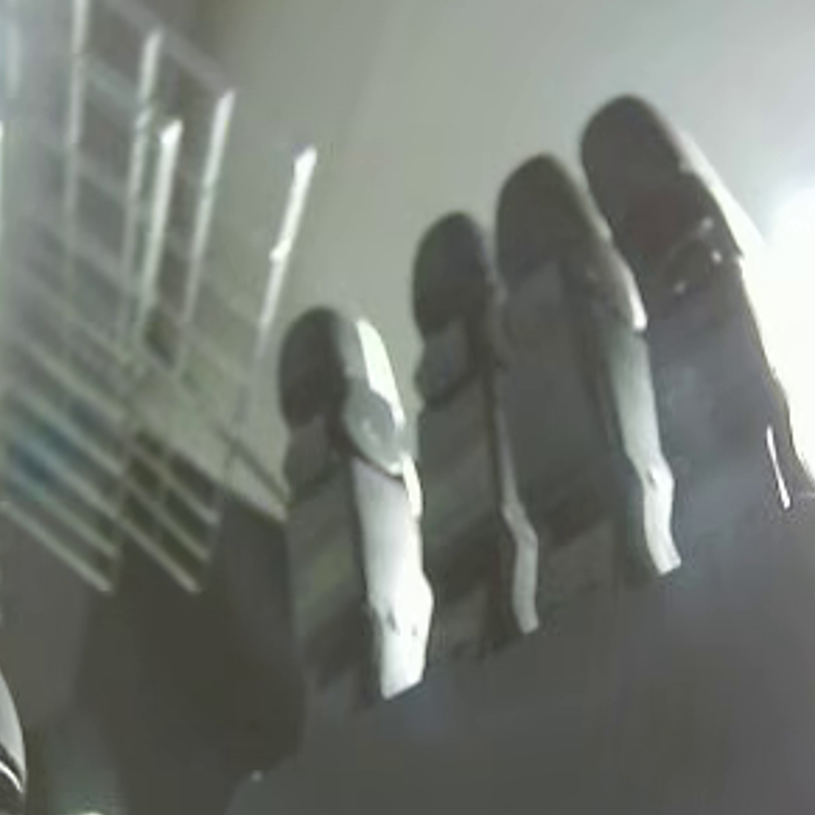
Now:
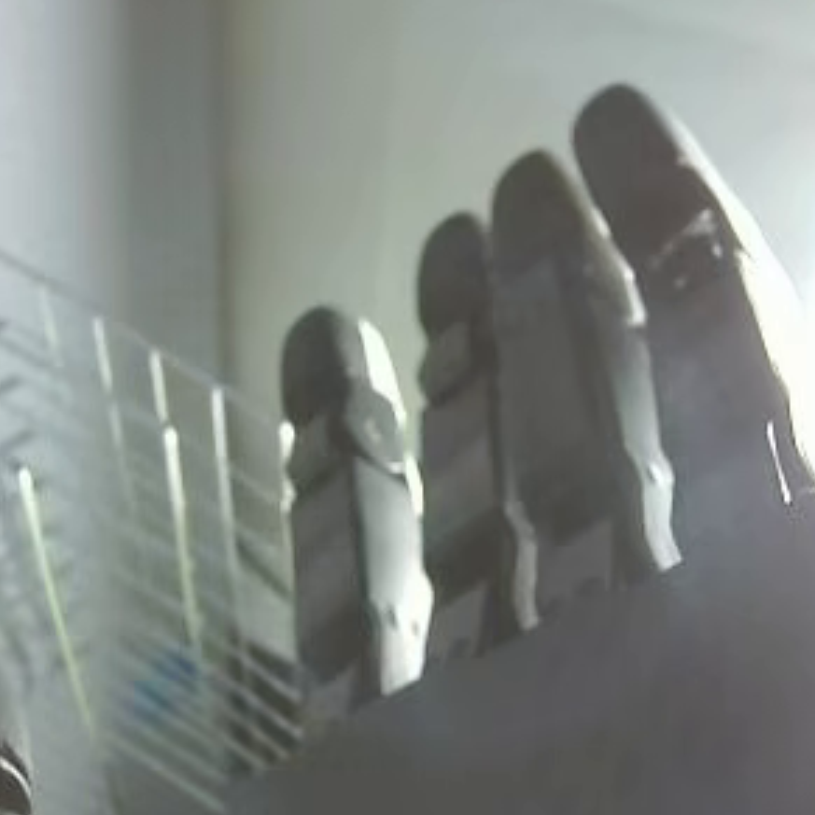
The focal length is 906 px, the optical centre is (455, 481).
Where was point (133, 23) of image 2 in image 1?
out of view
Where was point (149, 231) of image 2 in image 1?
out of view
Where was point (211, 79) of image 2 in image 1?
out of view
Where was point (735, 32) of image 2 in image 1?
out of view
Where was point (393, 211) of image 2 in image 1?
out of view
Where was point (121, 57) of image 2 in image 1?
out of view
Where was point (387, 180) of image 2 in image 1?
out of view
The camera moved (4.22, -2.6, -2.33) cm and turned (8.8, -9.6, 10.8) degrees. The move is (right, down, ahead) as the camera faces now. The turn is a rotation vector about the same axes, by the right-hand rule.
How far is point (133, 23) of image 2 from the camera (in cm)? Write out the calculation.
Match in image 1: out of view, so can't triangulate
Depth ≈ 33.9 cm
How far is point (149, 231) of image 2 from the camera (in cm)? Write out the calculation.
Match in image 1: out of view, so can't triangulate
Depth ≈ 38.9 cm
